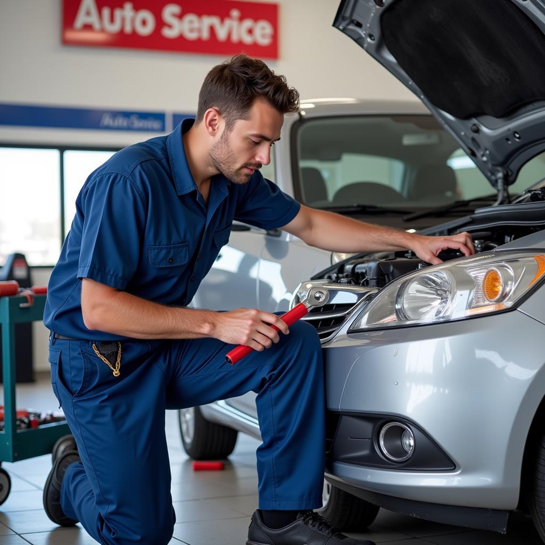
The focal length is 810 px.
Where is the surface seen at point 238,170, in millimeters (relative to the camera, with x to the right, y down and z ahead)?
(-93, -282, 2232)

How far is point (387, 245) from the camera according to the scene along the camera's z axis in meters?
2.61

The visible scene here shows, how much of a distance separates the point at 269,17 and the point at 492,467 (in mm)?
9343

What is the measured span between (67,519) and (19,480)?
0.88 meters

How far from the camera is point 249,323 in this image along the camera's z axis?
80.2 inches

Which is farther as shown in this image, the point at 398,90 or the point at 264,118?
the point at 398,90

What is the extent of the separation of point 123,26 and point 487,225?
8147 mm

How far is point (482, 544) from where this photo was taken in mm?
2463

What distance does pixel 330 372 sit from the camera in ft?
7.00

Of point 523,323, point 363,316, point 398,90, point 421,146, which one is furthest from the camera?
point 398,90

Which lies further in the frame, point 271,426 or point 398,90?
point 398,90

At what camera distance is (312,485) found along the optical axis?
7.00 ft

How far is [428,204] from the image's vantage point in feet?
11.5

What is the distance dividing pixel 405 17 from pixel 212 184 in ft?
2.95

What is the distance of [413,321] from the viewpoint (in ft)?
6.33

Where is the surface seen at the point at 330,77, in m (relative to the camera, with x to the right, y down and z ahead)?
(0.75, -2.54, 10.59)

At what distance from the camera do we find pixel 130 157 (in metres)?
2.17

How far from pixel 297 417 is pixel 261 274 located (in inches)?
40.9

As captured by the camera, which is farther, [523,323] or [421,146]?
[421,146]

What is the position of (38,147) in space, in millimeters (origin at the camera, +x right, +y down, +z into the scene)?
(-2704, -1445, 9359)

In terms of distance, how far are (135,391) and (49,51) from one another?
8054mm

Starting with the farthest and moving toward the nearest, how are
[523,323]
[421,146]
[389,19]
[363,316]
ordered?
[421,146]
[389,19]
[363,316]
[523,323]

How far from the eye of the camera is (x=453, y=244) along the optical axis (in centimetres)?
240
